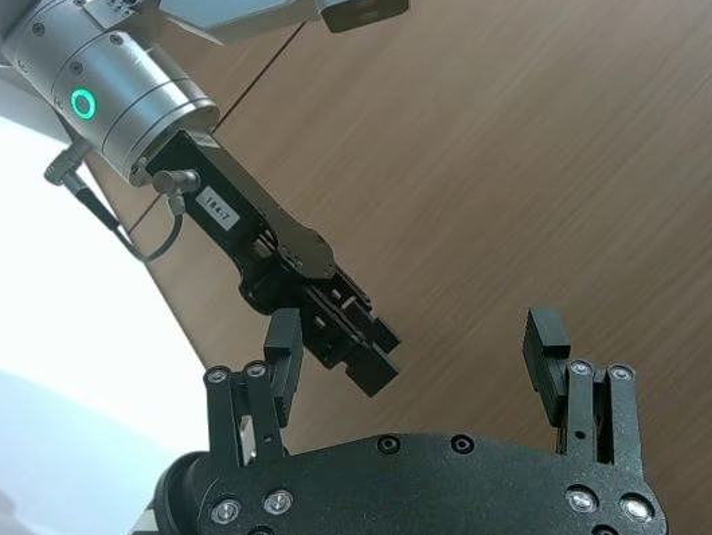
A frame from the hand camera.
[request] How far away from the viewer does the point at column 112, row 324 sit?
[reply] Approximately 56.6 cm.
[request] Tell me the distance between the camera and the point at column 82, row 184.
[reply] Approximately 27.3 cm.
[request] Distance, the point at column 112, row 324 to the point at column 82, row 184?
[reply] Approximately 33.1 cm.
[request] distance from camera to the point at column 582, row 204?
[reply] Approximately 46.2 cm.
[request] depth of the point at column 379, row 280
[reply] Approximately 54.2 cm.
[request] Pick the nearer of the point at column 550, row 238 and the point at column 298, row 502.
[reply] The point at column 298, row 502.
